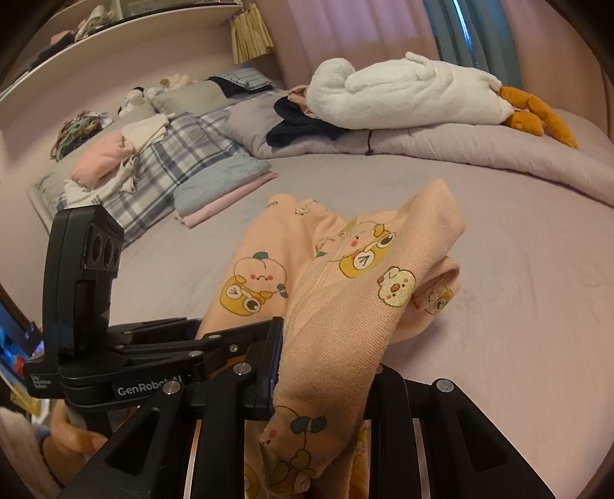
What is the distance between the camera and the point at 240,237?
379 mm, roughly.

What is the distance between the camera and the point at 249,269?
159 mm, roughly.

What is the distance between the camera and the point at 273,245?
168 mm, roughly.

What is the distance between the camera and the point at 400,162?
442 mm, roughly.

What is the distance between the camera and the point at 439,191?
88 mm, roughly.

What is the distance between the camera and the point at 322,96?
448 mm, roughly.

